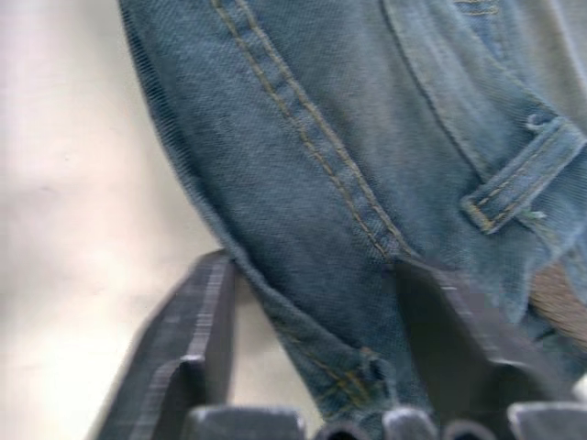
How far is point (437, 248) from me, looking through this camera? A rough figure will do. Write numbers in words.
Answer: one hundred six millimetres
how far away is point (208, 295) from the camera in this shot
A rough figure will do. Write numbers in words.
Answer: seventy-two millimetres
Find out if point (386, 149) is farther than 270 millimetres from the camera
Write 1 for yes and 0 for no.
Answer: 0
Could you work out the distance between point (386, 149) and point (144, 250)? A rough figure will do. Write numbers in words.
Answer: seventy-six millimetres
